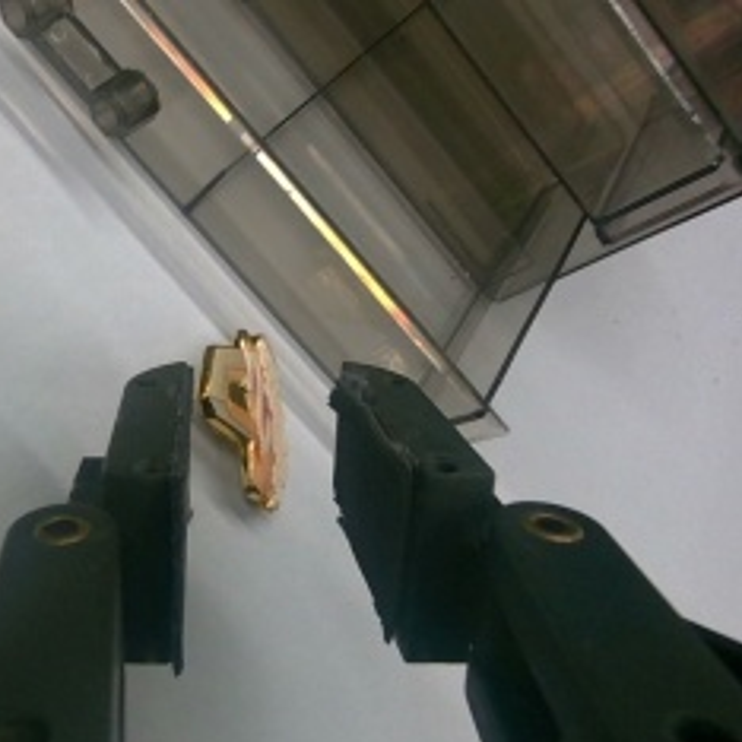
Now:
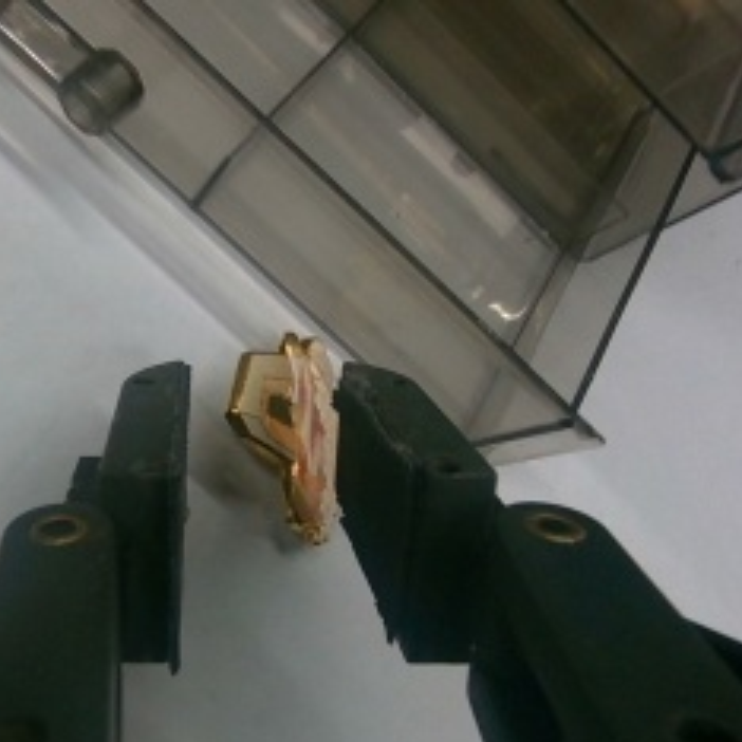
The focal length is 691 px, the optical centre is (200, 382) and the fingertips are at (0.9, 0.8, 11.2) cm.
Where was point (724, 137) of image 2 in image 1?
[607, 208]
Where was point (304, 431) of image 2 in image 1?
[257, 414]
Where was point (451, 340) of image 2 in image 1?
[394, 341]
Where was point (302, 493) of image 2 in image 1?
[258, 467]
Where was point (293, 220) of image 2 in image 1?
[271, 230]
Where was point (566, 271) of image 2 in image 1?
[481, 307]
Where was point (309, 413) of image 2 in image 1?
[260, 399]
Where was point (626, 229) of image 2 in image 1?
[530, 276]
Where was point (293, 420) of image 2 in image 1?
[248, 404]
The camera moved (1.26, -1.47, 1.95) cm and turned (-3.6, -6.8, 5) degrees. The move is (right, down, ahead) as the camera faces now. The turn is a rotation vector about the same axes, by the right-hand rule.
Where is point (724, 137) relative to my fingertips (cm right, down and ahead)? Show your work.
Same point in image 1: (607, 208)
Lens distortion: small
Without the rotation = (607, 208) rotated by (3.6, 6.8, -5) degrees = (715, 102)
Disparity in y = 102 - 137 = -35 px
Pixels from centre = 102 - 382 = -280 px
Depth = (focal length * move down - pixels from centre * move ahead) / disparity = (691 * (-1.47) - (-280) * 1.95) / (-35) = (-1015.77 - (-546)) / (-35) = -469.77 / (-35) = 13.4 cm
Right of the camera ~ 10.3 cm
Down from the camera ~ -4.8 cm
Offset = (right, down, depth) - fingertips = (10.3, -4.8, 13.4) - (0.9, 0.8, 11.2) = (9.4, -5.6, 2.2) cm
Between the fingers? no
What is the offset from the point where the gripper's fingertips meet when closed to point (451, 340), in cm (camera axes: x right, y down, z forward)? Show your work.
Same point in image 1: (394, 341)
Lens distortion: small
Without the rotation = (394, 341) rotated by (3.6, 6.8, -5) degrees = (481, 273)
Disparity in y = 273 - 340 = -67 px
Pixels from centre = 273 - 382 = -109 px
Depth = (focal length * move down - pixels from centre * move ahead) / disparity = (691 * (-1.47) - (-109) * 1.95) / (-67) = (-1015.77 - (-212.55)) / (-67) = -803.22 / (-67) = 12.0 cm
Right of the camera = (x - centre x) * depth / focal length = (451 - 200) * 12.0 / 691 = 4.4 cm
Down from the camera = (y - centre y) * depth / focal length = (340 - 382) * 12.0 / 691 = -0.7 cm
Offset = (right, down, depth) - fingertips = (4.4, -0.7, 12.0) - (0.9, 0.8, 11.2) = (3.5, -1.5, 0.8) cm
Between the fingers? maybe
